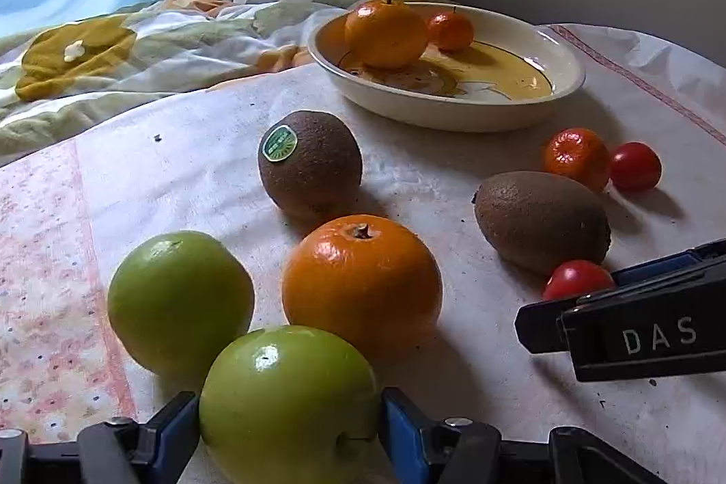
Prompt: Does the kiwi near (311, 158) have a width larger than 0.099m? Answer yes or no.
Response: No

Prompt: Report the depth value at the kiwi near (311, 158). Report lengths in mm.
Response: Approximately 227mm.

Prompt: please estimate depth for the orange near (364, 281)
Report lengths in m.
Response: That's 0.164m.

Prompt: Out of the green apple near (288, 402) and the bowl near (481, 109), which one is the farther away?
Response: The bowl sits farther back.

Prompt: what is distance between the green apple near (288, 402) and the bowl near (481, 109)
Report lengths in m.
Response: Looks like 0.209m.

